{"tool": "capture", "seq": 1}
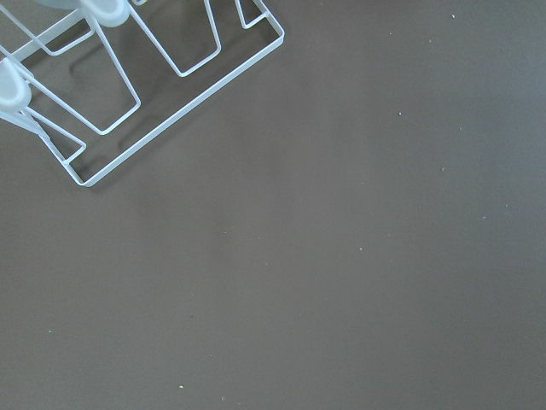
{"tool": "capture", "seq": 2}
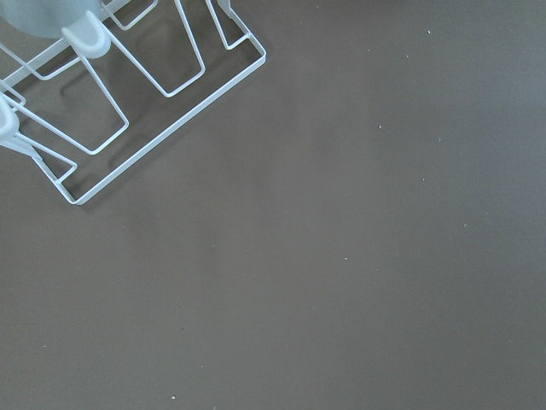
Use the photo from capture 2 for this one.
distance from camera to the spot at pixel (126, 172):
37 cm
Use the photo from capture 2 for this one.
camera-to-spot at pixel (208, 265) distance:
37 cm
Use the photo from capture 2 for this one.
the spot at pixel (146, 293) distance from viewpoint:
36 cm
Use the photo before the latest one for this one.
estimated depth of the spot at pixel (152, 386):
35 cm
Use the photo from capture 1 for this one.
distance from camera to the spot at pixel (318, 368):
36 cm
